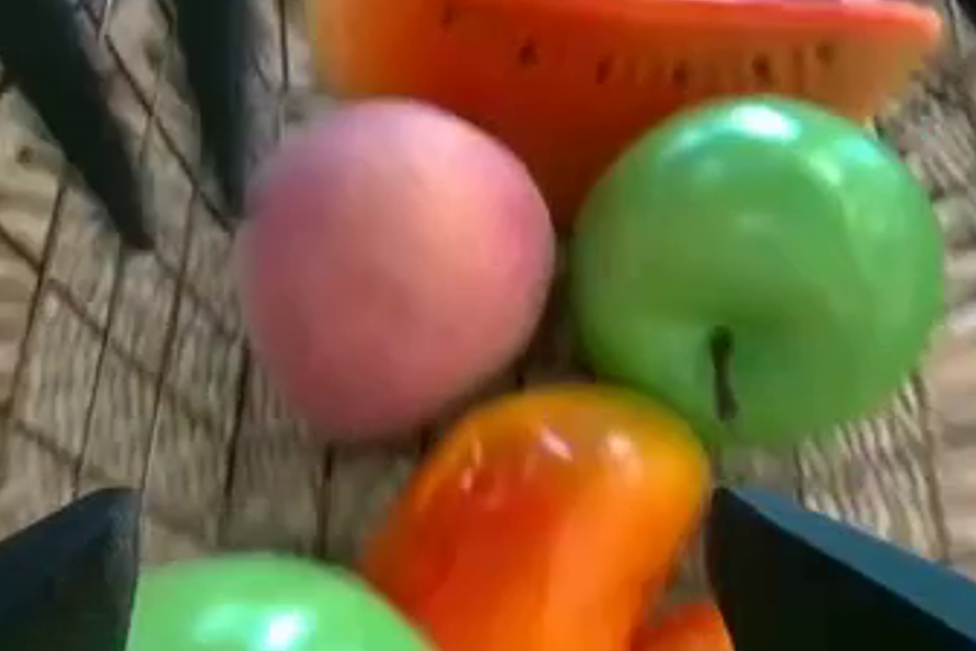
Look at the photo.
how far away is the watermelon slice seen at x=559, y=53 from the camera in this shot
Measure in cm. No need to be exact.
21 cm
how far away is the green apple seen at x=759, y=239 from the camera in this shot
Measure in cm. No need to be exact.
19 cm
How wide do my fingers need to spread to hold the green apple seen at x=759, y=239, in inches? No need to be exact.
3 in
